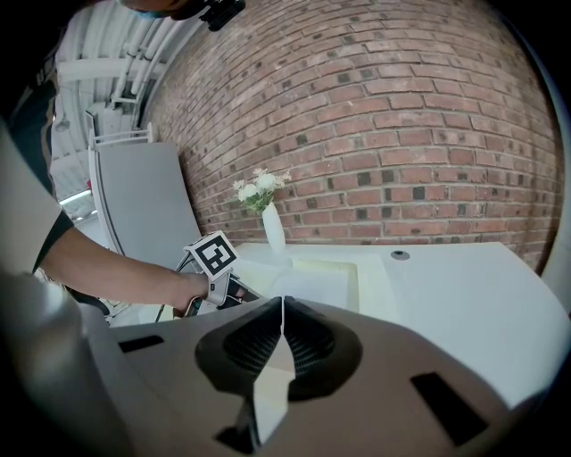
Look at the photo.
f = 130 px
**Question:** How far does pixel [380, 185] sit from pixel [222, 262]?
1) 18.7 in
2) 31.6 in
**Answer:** 1

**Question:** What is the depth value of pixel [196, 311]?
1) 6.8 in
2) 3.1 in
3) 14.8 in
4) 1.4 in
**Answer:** 1

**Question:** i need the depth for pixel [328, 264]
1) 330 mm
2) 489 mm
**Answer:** 1

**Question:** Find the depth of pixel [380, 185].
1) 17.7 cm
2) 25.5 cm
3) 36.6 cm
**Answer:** 3

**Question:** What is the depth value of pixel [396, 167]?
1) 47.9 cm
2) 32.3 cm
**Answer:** 2

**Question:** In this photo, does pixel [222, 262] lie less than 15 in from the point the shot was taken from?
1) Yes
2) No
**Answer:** 1

